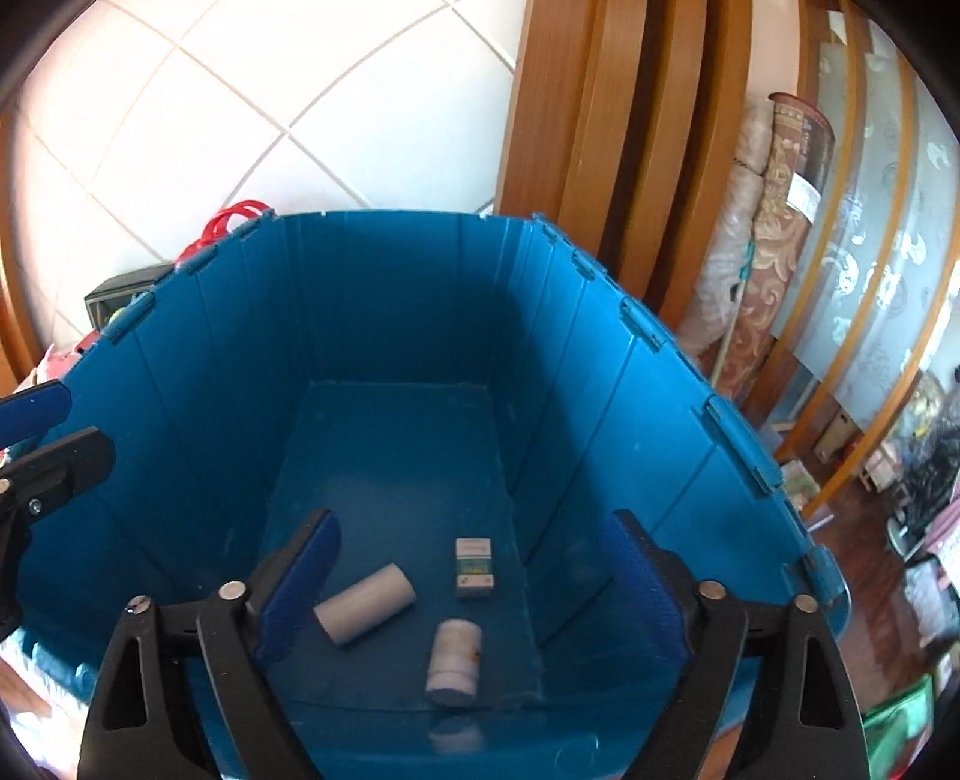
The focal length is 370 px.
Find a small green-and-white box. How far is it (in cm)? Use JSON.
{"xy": [474, 567], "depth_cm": 35.1}
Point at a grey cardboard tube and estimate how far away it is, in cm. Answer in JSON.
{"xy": [366, 606], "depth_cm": 30.2}
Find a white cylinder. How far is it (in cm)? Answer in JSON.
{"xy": [455, 666], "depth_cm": 25.3}
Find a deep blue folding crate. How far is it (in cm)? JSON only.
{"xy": [420, 216], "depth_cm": 46.0}
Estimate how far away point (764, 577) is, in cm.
11.0
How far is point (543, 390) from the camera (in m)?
0.39
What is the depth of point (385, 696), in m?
0.26
